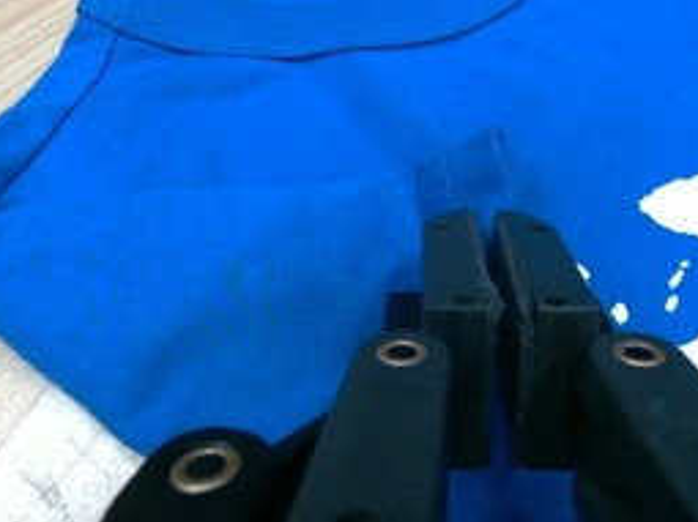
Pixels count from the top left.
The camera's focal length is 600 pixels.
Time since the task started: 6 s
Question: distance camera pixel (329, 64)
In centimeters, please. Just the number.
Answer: 13.9

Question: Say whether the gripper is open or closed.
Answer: Nearly closed

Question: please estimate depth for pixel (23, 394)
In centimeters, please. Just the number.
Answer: 11.5

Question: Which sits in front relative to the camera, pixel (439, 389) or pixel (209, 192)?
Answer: pixel (439, 389)

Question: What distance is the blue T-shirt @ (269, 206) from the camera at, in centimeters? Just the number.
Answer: 11.2

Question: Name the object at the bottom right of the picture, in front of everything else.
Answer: It is part of a black robot gripper.

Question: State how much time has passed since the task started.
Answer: 6 seconds have passed since the task started.

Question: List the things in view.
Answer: Blue shirt, black gripper, light wooden surface

